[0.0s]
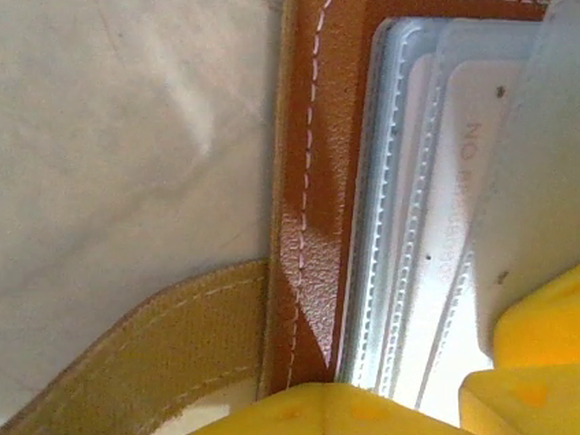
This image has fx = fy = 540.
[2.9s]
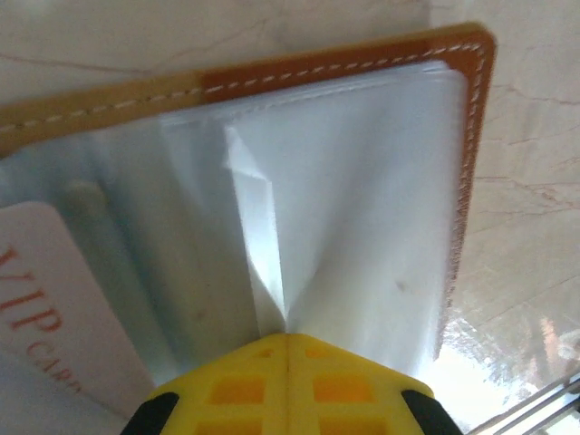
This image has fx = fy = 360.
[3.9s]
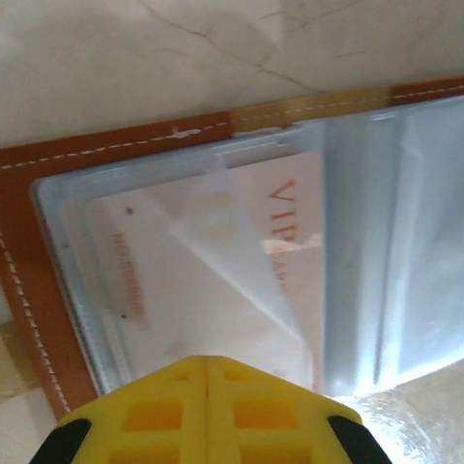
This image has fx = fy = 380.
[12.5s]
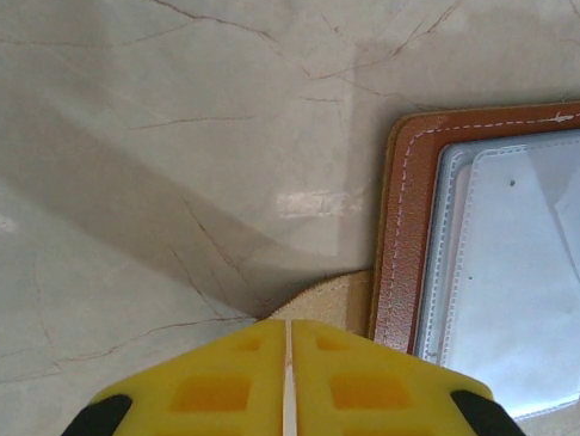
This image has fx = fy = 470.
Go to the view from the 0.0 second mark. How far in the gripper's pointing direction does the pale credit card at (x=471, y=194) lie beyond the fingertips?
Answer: 1 cm
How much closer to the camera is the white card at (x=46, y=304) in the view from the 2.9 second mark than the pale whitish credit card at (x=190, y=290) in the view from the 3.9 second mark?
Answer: 4 cm
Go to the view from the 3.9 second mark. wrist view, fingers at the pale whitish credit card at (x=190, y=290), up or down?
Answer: up
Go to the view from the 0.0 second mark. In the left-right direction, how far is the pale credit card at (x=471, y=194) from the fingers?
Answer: 2 cm right
